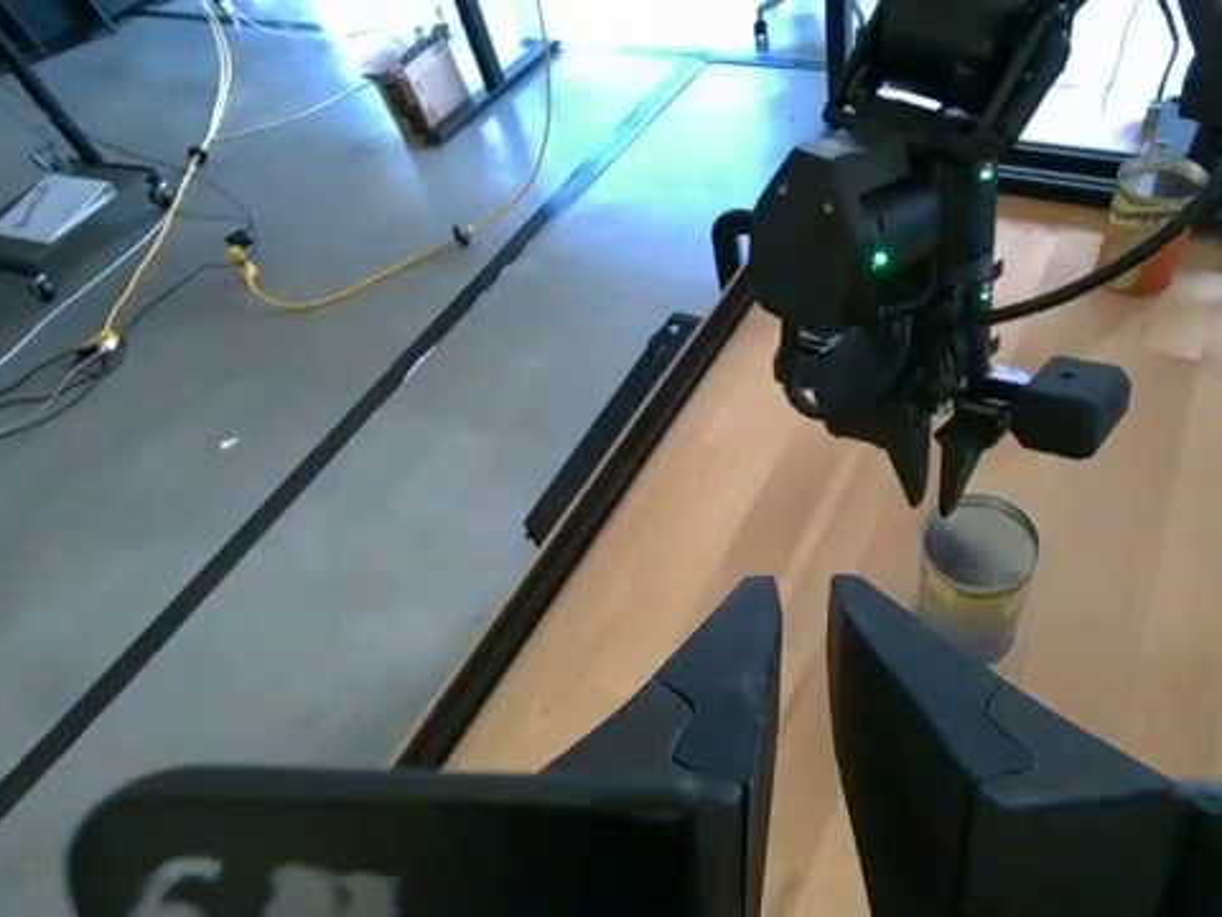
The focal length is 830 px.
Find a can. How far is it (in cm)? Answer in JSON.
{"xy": [981, 546], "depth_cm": 46.3}
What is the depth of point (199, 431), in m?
2.051
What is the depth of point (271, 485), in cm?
189.7
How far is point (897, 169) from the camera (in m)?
0.343
